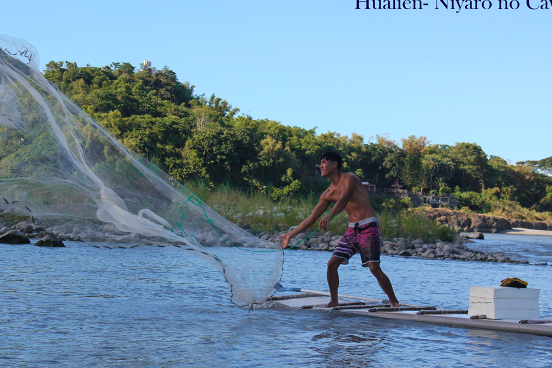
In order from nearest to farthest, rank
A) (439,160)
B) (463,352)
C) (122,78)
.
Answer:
1. (463,352)
2. (122,78)
3. (439,160)

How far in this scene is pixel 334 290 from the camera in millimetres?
7039

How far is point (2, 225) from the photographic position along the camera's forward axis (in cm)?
1814

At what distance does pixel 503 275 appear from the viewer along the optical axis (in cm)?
1536

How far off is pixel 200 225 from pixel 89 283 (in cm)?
414

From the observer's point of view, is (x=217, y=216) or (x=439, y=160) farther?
(x=439, y=160)

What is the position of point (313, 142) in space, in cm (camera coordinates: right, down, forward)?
(417, -470, 6010)

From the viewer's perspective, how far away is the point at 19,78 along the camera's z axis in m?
5.71

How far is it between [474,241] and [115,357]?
34.4 m

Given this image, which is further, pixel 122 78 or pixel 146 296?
pixel 122 78

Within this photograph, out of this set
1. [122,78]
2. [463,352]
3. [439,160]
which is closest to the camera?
[463,352]

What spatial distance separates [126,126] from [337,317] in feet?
117

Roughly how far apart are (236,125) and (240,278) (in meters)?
43.4

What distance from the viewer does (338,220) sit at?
896 inches

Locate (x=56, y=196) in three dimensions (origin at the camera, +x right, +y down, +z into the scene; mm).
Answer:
(-2343, 132, 5588)

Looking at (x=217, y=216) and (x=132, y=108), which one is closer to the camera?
(x=217, y=216)

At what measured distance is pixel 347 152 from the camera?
67723 mm

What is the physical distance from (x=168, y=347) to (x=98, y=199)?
67.0 inches

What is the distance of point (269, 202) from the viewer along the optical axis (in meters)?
23.2

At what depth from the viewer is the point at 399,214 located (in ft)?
77.7

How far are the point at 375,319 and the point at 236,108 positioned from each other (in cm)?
5716

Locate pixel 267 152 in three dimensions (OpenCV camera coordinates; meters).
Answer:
(-0.84, -2.91, 49.30)

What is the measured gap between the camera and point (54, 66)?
52183 millimetres
